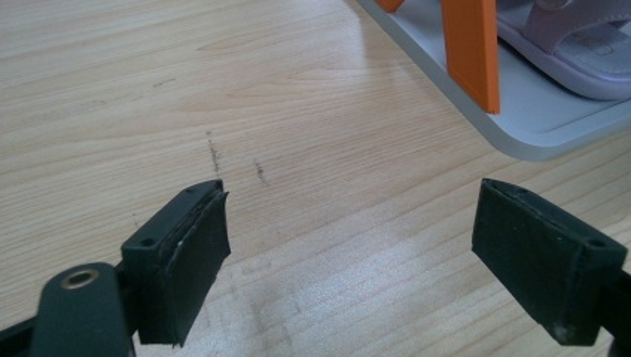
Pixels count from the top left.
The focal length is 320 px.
[request] Say which is more distant from the camera: the spot at x=145, y=335 or the spot at x=566, y=69.
[reply] The spot at x=566, y=69
[request] Find the depth of the spot at x=26, y=206.
[reply] About 6.3 inches
[request] How far is the spot at x=429, y=287 from the spot at x=347, y=84?
[reply] About 5.1 inches
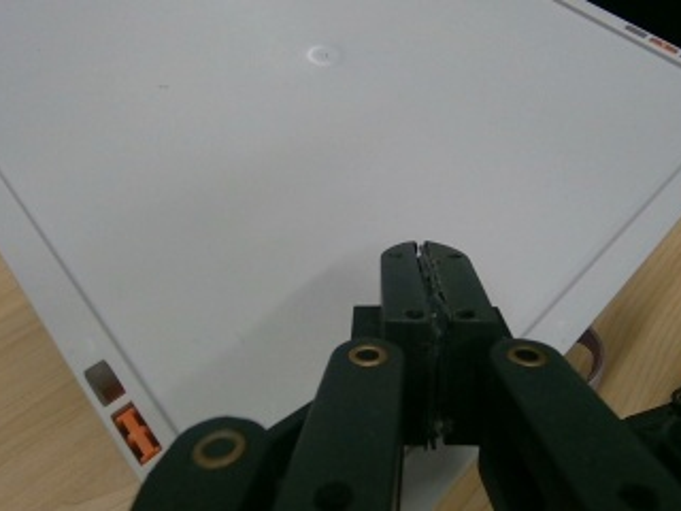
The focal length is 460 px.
[request] Say which is more distant from the camera: the spot at x=452, y=279 or the spot at x=222, y=245.
[reply] The spot at x=222, y=245
[request] Find the depth of the spot at x=243, y=245.
[reply] About 4.9 inches
[request] How far is the spot at x=133, y=448 from the spot at x=652, y=369?
[reply] About 12.3 inches
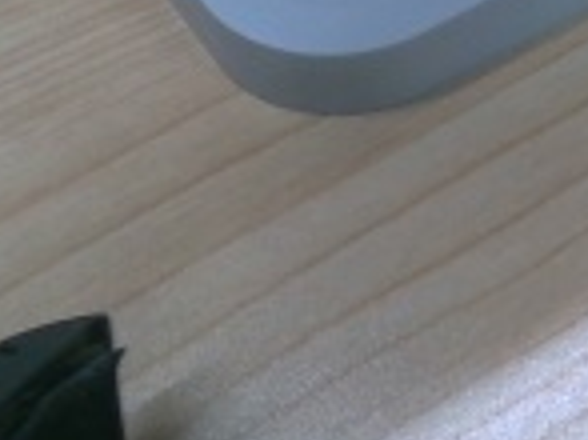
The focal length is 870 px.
[request] Say which is more distant from the camera: the spot at x=118, y=46 or the spot at x=262, y=406.
[reply] The spot at x=118, y=46
[request] Find the depth of the spot at x=130, y=90.
[reply] About 5.2 inches
[request] How far is the spot at x=262, y=406 from the spot at x=198, y=334?
[reply] About 0.5 inches
